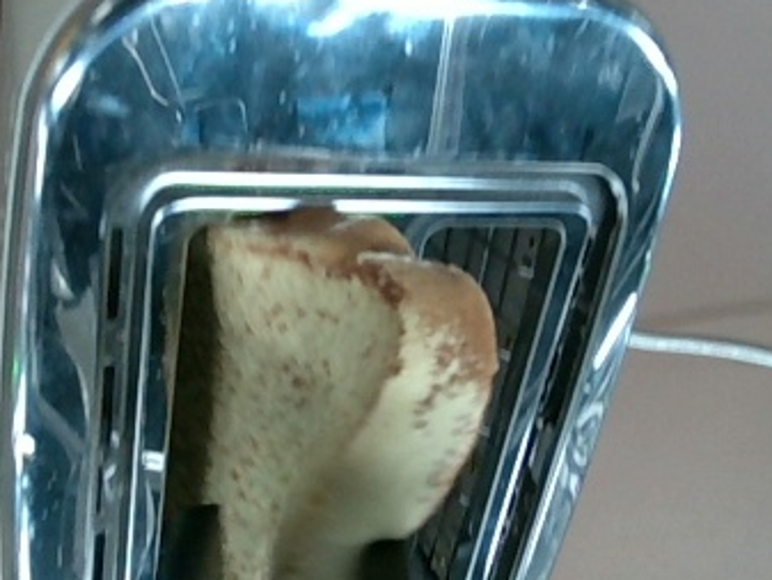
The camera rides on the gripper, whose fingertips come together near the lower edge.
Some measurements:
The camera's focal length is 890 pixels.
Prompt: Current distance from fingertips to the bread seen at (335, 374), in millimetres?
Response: approximately 44mm

